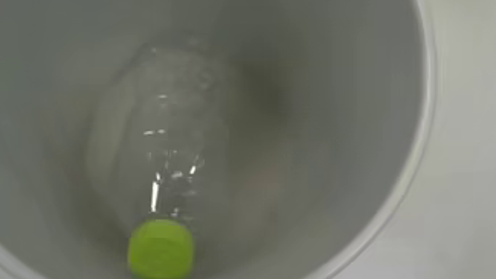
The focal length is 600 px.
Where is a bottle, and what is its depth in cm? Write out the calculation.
Location: (157, 150)
Edge pixels: (87, 153), (226, 162)
Apparent size = √((226 - 87)² + (162 - 153)²) = 139 px
True size ≈ 10.4 cm
Distance = focal length · true size / apparent size = 600 · 10.4 / 139 = 44.9 cm
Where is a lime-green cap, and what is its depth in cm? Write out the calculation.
Location: (161, 252)
Edge pixels: (128, 245), (195, 255)
Apparent size = √((195 - 128)² + (255 - 245)²) = 68 px
True size ≈ 3.2 cm
Distance = focal length · true size / apparent size = 600 · 3.2 / 68 = 28.2 cm
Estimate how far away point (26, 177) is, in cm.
31.2
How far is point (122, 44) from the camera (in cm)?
41.4
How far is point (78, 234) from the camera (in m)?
0.336
